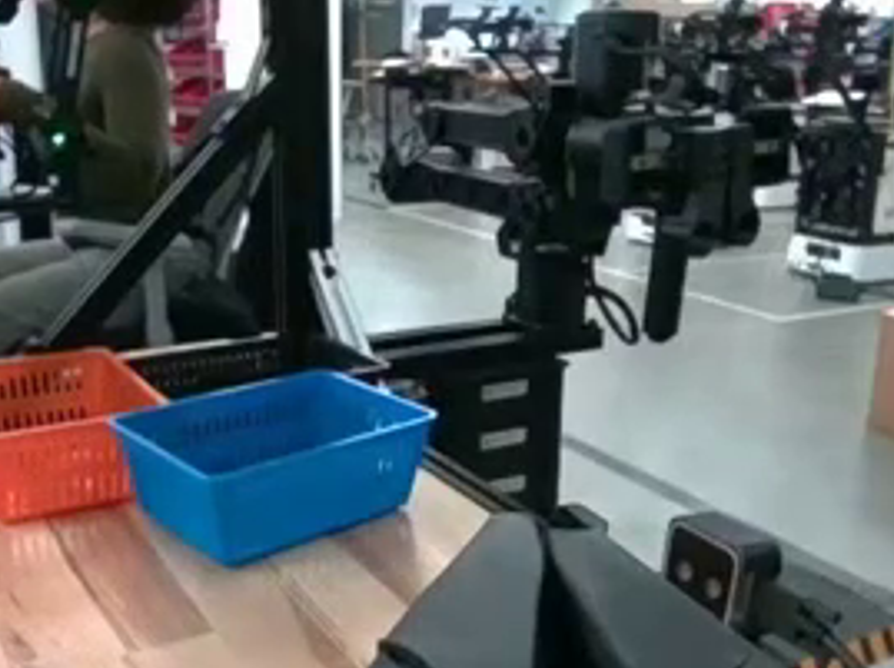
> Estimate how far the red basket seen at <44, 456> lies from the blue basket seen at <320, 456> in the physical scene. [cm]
16.6 cm.
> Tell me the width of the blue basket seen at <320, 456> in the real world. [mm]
163 mm.
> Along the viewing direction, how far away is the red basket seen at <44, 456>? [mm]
609 mm.
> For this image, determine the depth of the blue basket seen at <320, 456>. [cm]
57.1 cm.
